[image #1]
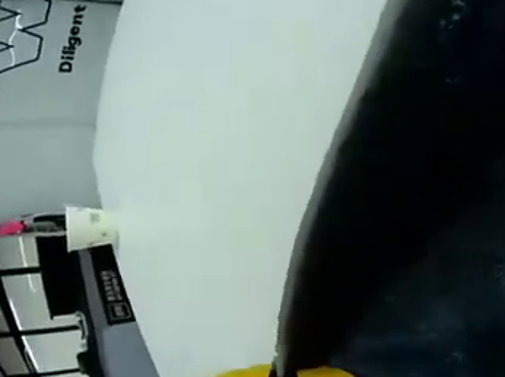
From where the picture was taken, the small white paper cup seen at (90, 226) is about 42 centimetres away.
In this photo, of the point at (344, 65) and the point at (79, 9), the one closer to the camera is the point at (344, 65).
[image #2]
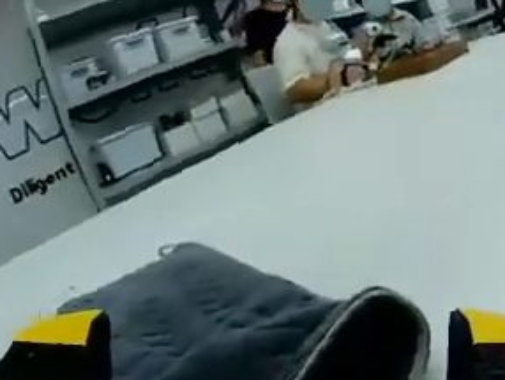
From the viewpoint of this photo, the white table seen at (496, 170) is 30 centimetres away.
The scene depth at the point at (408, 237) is 28 centimetres.
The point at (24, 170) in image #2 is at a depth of 231 centimetres.
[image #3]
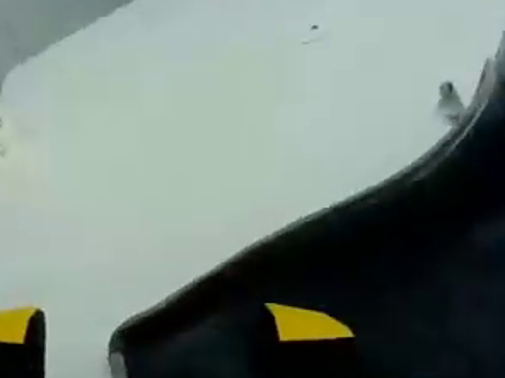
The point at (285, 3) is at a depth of 46 centimetres.
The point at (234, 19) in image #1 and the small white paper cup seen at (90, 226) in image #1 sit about 37 centimetres from each other.
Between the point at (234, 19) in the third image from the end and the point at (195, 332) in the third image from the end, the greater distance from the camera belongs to the point at (195, 332) in the third image from the end.
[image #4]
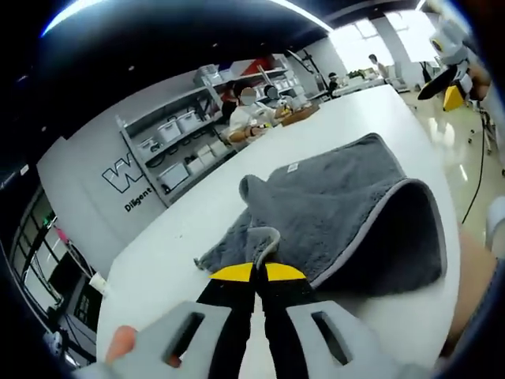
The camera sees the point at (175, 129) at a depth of 194 centimetres.
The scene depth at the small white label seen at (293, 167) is 45 centimetres.
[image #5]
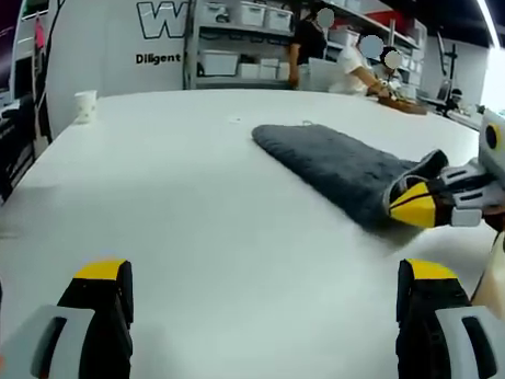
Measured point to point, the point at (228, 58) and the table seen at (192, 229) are 241 centimetres apart.
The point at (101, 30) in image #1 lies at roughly 192 centimetres from the camera.
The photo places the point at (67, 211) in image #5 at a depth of 22 centimetres.
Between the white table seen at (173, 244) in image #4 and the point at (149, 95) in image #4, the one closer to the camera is the white table seen at (173, 244) in image #4.
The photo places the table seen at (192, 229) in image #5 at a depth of 23 centimetres.
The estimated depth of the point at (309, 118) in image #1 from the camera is 12 centimetres.
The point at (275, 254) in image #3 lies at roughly 16 centimetres from the camera.
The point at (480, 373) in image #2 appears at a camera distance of 6 centimetres.
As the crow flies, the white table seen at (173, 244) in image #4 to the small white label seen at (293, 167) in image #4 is 42 centimetres.
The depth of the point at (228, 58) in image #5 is 217 centimetres.
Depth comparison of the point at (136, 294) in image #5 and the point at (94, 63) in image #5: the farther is the point at (94, 63) in image #5.
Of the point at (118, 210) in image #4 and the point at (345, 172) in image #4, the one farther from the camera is the point at (118, 210) in image #4.
